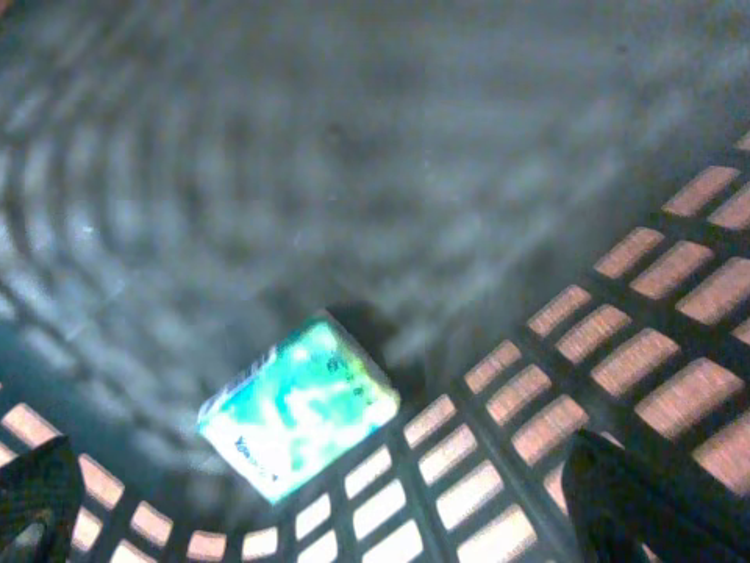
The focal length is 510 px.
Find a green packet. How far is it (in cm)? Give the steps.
Position in the image: (310, 401)
Edge pixels: (231, 464), (366, 355)
Size in the image = √((366 − 231)² + (464 − 355)²) = 174 px
True size ≈ 7.7 cm
Distance = focal length × true size ÷ size in the image = 510 × 7.7 ÷ 174 = 22.6 cm
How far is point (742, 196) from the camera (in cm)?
18.3
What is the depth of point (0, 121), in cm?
21.1
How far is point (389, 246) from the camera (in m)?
0.228
